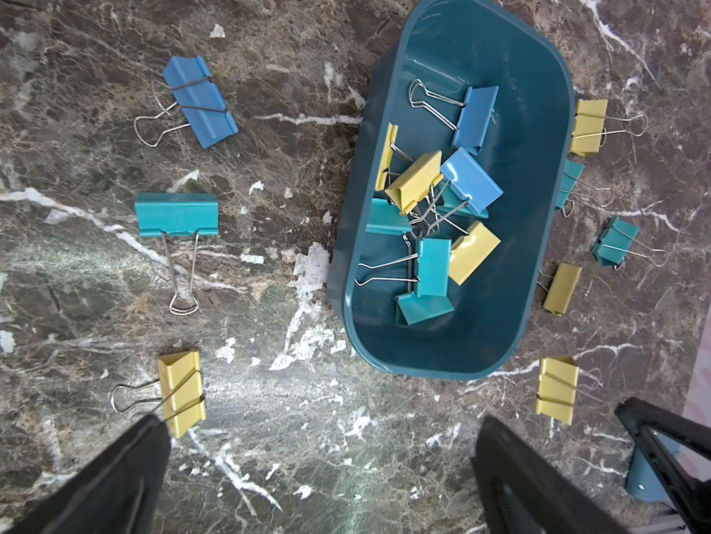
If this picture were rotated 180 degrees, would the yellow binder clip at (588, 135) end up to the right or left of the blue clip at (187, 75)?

Left

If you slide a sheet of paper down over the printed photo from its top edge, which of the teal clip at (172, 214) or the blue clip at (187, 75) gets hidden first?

The blue clip

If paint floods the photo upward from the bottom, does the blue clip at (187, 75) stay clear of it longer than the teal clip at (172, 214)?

Yes

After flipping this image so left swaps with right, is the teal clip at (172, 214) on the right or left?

Right

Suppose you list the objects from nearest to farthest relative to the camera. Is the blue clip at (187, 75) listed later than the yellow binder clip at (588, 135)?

No

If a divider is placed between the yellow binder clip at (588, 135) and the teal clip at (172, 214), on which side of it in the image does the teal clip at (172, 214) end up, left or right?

Left

